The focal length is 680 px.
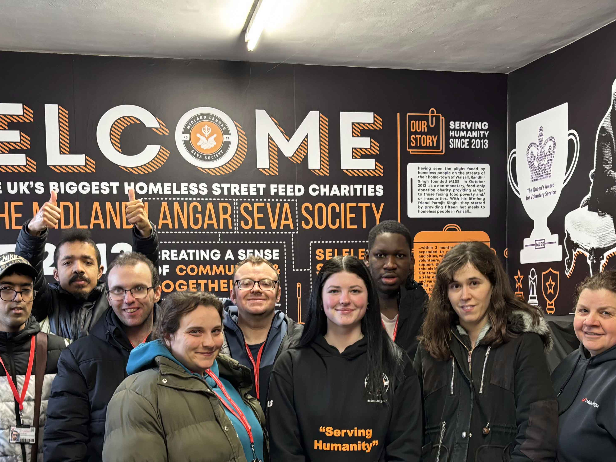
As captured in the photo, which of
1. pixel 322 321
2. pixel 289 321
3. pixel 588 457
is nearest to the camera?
pixel 588 457

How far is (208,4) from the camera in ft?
12.7

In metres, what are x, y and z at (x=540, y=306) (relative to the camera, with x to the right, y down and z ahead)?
(1.68, 0.55, 4.85)

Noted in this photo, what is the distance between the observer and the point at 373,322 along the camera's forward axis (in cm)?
226

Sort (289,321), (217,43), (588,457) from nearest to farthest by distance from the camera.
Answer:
(588,457) → (289,321) → (217,43)

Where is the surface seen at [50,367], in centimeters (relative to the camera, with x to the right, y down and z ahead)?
(-95, 51, 259)

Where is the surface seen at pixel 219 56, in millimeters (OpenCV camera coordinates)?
(-622, -1230, 4868)

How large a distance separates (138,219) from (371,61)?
2495 millimetres

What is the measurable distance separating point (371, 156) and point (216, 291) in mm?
1527

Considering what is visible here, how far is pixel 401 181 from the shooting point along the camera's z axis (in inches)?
204

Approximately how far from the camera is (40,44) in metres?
4.55

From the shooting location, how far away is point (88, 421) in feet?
7.64

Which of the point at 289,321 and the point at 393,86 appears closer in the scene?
the point at 289,321

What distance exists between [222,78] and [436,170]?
5.72 feet

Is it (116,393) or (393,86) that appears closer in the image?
(116,393)

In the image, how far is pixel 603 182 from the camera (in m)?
4.18

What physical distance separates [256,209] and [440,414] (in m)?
2.99

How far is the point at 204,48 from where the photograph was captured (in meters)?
4.66

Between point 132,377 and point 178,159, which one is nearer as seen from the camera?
point 132,377

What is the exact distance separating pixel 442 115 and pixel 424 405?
134 inches

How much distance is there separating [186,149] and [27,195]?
1.09 metres

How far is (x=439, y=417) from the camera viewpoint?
2.17 meters

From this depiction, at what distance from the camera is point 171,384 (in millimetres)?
1949
